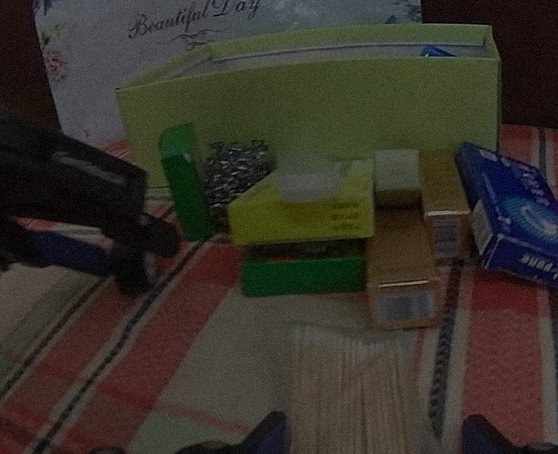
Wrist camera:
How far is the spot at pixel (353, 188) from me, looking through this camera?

~8.8 inches

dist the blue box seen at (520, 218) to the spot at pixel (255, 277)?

~5.3 inches

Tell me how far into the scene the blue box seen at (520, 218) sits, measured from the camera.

~8.7 inches

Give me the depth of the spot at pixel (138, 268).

~10.1 inches

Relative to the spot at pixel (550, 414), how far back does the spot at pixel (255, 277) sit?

~3.6 inches

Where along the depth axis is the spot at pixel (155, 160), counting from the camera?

~15.2 inches

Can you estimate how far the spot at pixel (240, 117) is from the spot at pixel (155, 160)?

~3.5 inches

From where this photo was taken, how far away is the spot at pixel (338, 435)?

~5.3 inches

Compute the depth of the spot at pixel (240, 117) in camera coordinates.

~13.4 inches

